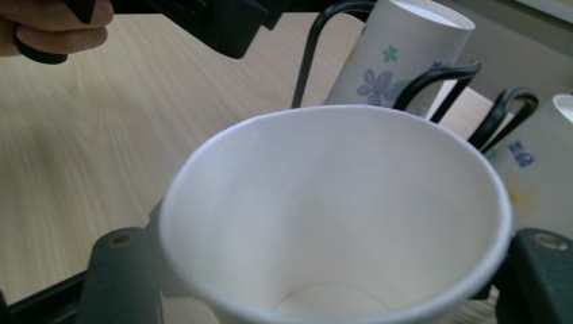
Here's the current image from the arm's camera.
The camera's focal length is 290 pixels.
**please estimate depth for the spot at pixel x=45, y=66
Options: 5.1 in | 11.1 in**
11.1 in

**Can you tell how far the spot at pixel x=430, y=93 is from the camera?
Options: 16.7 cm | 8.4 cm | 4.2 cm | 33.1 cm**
16.7 cm

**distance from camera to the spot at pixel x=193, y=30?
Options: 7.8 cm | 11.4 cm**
11.4 cm

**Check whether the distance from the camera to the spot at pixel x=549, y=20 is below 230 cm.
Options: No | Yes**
Yes

